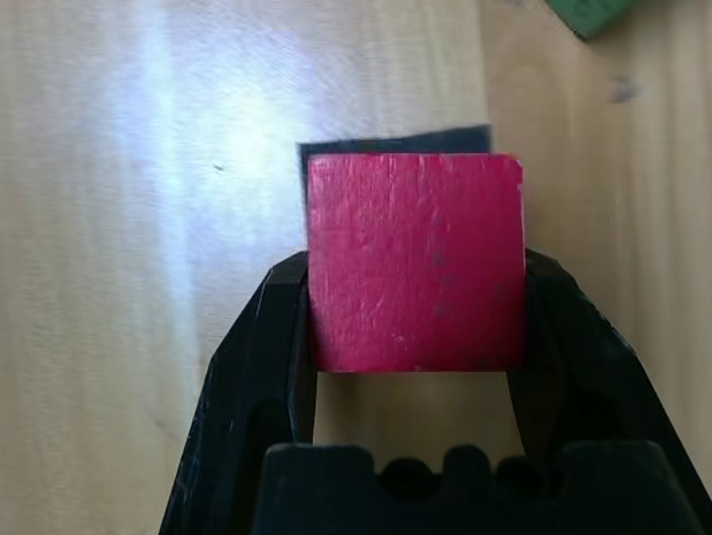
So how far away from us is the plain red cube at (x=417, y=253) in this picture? 10.2 cm.
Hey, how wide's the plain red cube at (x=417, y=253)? 4.2 cm.
